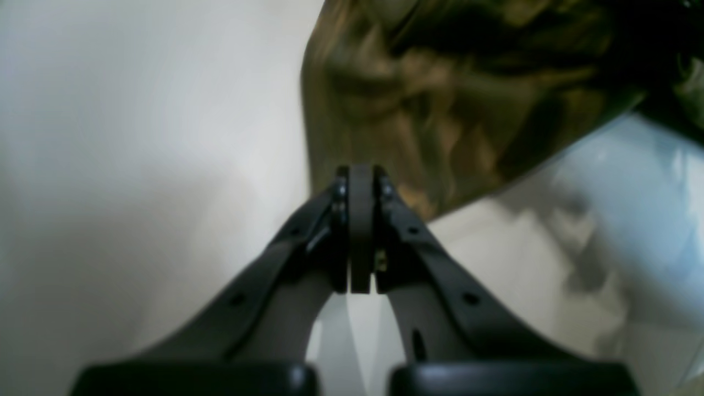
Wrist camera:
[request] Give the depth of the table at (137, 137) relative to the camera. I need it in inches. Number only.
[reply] 7.5
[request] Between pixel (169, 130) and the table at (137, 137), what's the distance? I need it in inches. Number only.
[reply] 0.8
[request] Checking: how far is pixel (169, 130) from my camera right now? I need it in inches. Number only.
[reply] 7.5
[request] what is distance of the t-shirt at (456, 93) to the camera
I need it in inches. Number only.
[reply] 6.9
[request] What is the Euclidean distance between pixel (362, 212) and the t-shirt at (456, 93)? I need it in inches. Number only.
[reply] 4.6
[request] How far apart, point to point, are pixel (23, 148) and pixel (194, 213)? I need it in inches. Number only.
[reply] 5.2
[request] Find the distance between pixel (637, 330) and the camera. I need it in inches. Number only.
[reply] 6.2
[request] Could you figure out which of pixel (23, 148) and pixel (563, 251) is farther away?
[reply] pixel (23, 148)
